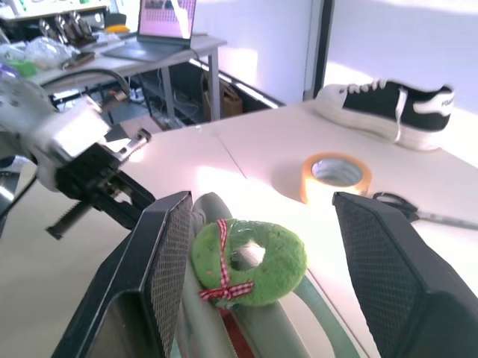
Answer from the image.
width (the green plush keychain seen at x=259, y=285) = 2.9 inches
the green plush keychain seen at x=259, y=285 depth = 6.8 inches
